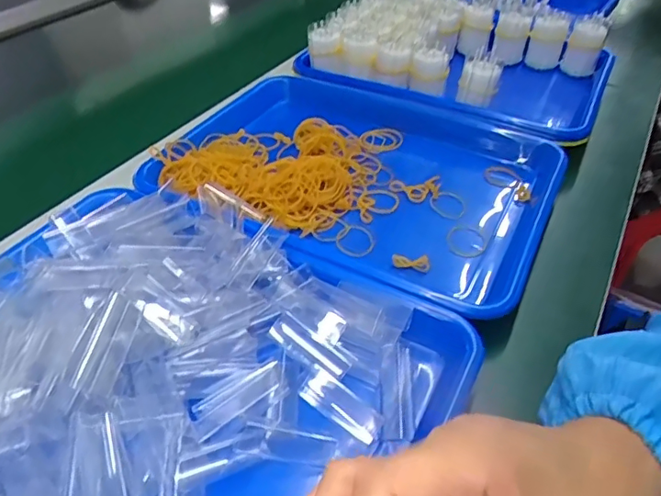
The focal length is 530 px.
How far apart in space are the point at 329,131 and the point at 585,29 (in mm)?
349

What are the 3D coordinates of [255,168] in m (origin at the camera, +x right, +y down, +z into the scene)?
(-0.067, -0.071, 0.479)

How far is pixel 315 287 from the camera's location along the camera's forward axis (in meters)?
0.352

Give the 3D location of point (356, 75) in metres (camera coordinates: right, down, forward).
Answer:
(0.028, -0.185, 0.574)

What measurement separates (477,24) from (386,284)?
1.471ft

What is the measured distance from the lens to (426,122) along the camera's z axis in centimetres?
53.9

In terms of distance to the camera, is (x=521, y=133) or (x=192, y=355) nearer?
(x=192, y=355)

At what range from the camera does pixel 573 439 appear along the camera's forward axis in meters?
0.210

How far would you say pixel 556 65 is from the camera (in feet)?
2.229

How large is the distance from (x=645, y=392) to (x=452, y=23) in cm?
52.1

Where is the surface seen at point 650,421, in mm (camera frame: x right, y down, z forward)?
(134, 72, 223)

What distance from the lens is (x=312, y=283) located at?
351 mm

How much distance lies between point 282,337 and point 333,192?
16.2 cm

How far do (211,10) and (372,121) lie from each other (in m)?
2.306

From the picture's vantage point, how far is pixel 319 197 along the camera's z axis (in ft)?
1.465

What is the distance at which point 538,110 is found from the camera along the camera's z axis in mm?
643

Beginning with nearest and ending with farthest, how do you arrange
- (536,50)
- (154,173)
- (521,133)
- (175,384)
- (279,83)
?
(175,384), (154,173), (521,133), (279,83), (536,50)

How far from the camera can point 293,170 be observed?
45.6 centimetres

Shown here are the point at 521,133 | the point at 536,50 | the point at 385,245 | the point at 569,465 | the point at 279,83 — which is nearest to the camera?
the point at 569,465

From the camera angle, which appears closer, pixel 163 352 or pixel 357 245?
pixel 163 352

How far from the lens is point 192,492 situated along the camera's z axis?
0.275 m

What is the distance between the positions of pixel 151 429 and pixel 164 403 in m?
0.016

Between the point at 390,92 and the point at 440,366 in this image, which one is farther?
the point at 390,92
